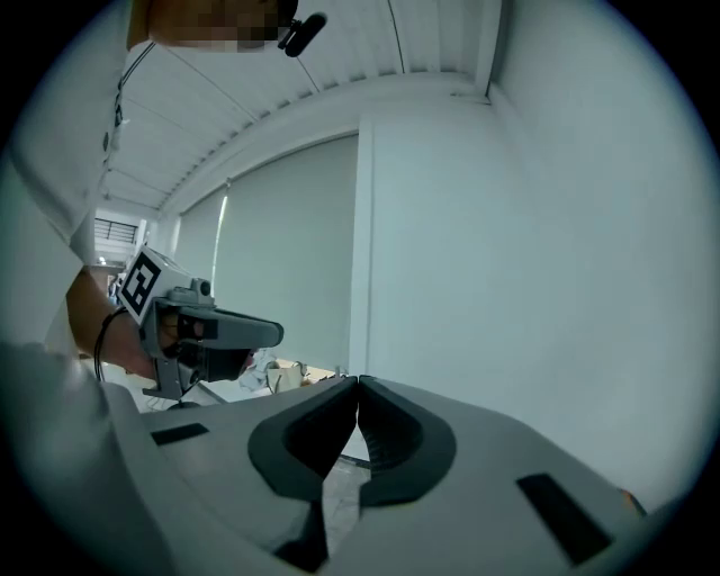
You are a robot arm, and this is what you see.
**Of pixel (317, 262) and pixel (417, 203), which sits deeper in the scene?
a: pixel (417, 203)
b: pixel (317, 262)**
b: pixel (317, 262)

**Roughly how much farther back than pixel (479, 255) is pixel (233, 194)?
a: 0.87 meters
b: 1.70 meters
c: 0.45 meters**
a: 0.87 meters

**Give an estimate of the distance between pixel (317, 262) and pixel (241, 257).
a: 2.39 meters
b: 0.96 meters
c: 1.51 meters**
b: 0.96 meters

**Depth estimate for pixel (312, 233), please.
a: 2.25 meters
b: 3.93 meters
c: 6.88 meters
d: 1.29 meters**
d: 1.29 meters

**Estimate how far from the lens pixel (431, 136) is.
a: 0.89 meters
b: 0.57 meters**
a: 0.89 meters

